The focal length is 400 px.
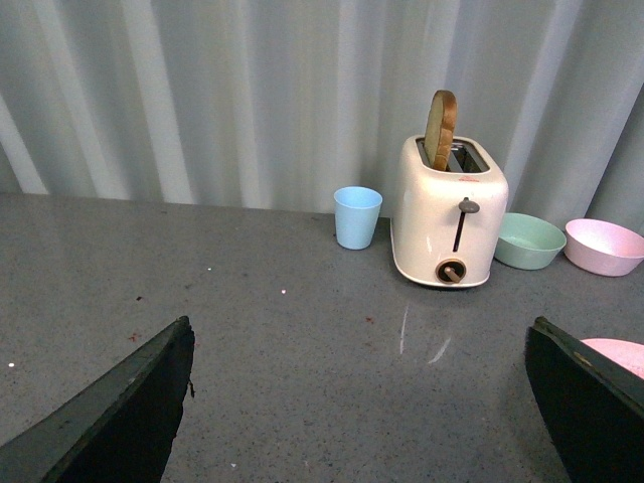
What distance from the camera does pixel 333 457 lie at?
0.356m

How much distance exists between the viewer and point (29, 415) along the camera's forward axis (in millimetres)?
387

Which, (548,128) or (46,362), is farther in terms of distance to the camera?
(548,128)

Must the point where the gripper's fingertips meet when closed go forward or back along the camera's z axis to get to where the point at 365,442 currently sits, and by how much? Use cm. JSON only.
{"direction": "forward", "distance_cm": 26.7}

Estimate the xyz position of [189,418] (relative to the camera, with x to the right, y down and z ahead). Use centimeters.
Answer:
(-12.8, 16.6, 38.8)

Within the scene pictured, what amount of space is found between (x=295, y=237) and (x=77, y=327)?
1.132 feet

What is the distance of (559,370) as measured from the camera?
0.086 metres

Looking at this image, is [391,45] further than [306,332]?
Yes

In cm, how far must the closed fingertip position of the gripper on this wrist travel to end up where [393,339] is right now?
40.1

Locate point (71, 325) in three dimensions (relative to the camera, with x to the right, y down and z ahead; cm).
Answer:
(-31.0, 9.7, 49.5)

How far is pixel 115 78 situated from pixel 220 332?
19.79 inches

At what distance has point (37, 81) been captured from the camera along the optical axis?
70.2 centimetres

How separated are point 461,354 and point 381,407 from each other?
126 mm

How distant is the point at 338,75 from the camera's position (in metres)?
0.619

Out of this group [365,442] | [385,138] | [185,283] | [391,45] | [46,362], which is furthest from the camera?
[385,138]

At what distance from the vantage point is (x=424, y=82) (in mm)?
633

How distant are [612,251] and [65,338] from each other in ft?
2.710

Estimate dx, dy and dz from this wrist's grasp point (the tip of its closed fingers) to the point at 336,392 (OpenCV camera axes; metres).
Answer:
(0.007, 0.130, 0.314)

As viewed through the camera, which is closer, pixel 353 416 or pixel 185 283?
pixel 353 416

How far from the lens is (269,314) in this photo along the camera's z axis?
0.520 meters

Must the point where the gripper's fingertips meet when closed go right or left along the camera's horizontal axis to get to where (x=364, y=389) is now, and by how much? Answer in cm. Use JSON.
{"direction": "right", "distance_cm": 3.6}

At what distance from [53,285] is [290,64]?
49.0cm

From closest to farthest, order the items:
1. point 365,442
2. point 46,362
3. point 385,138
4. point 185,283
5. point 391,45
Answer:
point 365,442, point 46,362, point 185,283, point 391,45, point 385,138

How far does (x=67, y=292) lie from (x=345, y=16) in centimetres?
55.2

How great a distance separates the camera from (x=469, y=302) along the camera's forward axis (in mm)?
550

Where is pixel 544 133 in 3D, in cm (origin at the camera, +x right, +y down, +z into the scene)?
(37.4, -19.1, 66.8)

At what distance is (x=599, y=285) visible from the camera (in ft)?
1.954
